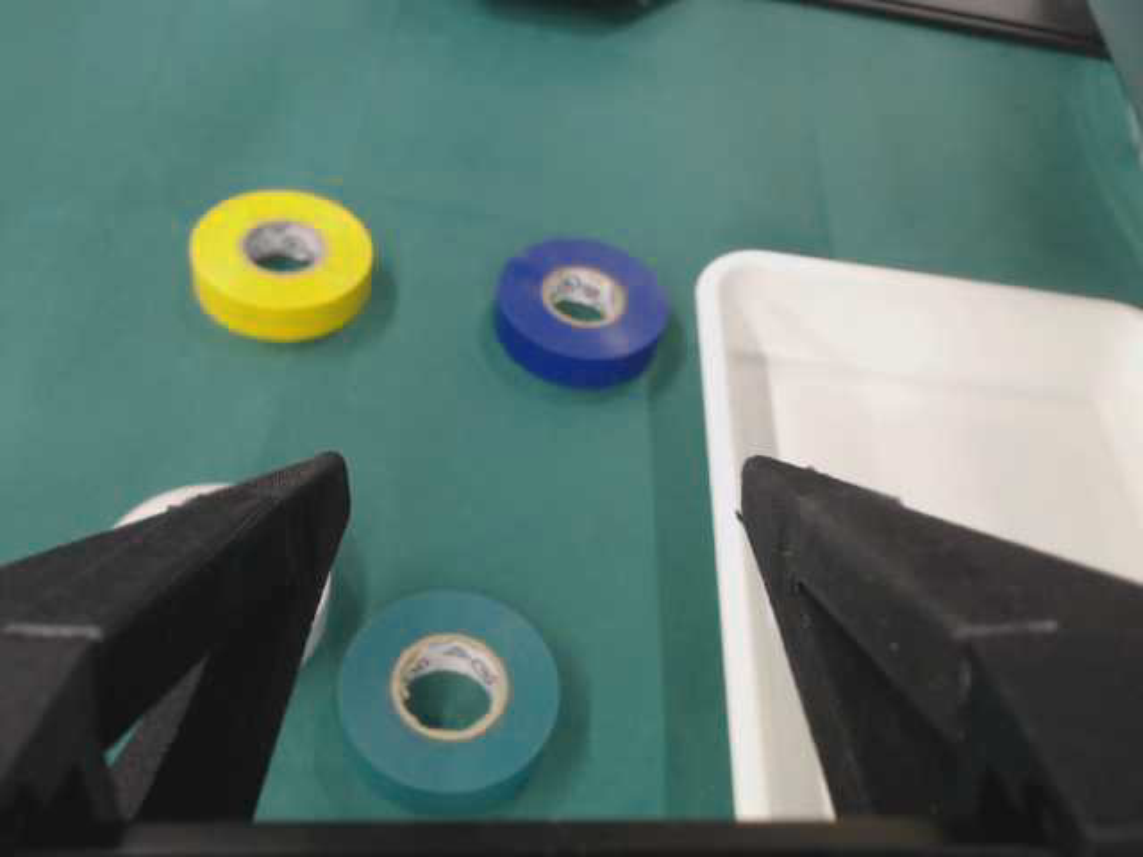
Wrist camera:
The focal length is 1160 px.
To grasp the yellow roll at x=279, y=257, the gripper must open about 7 cm.
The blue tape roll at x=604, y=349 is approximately 7 cm in width.
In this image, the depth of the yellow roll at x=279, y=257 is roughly 50 cm.
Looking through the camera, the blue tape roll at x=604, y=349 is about 47 cm away.
